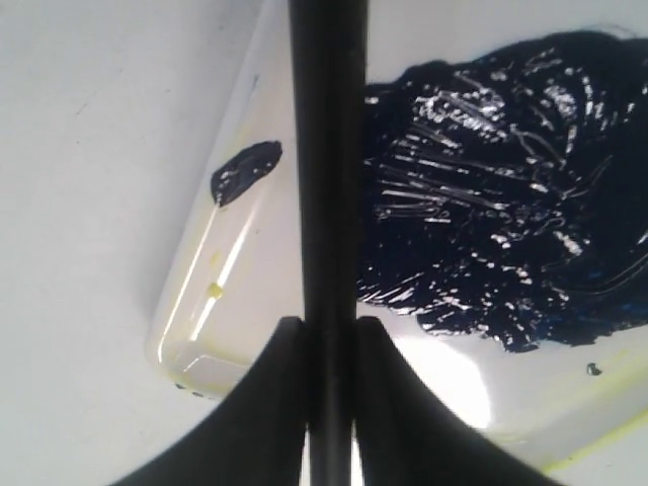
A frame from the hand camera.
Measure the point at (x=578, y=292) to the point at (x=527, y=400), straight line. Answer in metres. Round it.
Close to 0.07 m.

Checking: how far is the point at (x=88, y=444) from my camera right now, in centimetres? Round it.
About 28 cm.

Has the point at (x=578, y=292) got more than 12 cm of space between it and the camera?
yep

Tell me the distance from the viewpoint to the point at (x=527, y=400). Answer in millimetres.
About 215 mm from the camera.

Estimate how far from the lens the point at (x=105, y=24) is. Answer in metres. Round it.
It's 0.12 m away.

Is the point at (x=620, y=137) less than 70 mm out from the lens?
nope

